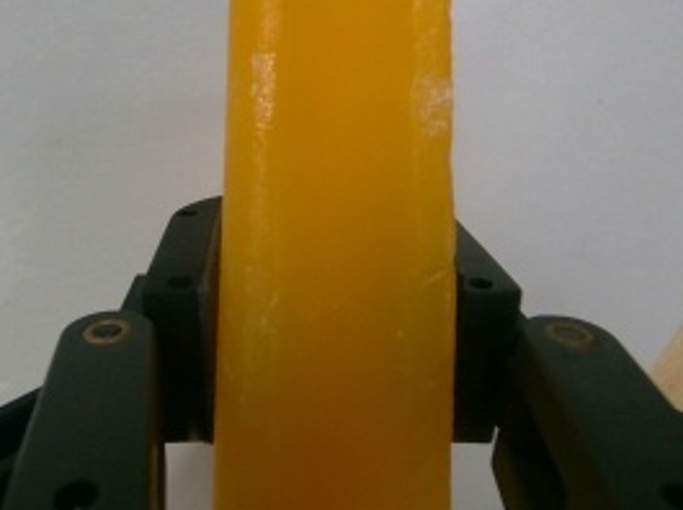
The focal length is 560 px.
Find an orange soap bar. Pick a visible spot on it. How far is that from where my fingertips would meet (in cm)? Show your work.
Where the fingertips would meet: pixel (295, 236), depth ≈ 10.8 cm
Orange soap bar: pixel (333, 423), depth ≈ 7.2 cm
Forward = object depth - fingertip depth = 7.2 - 10.8 = -3.6 cm
Right of the fingertips ≈ 0.3 cm
Down from the fingertips ≈ 2.6 cm
Straight-line distance = √(forward² + right² + down²) = √((-3.6)² + 0.3² + 2.6²) = 4.5 cm
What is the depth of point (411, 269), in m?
0.073
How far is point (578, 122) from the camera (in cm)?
14.1
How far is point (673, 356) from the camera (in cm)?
13.9
